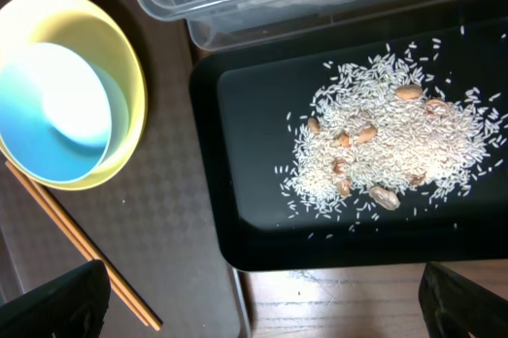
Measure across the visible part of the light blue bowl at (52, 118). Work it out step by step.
Physical span ≈ 11.8 cm
Edge pixels: (21, 50), (84, 176)
Span in pixels = √((84 − 21)² + (176 − 50)²) = 141 px
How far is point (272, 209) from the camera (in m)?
0.303
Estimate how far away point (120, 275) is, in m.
0.352
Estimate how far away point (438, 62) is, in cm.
24.9
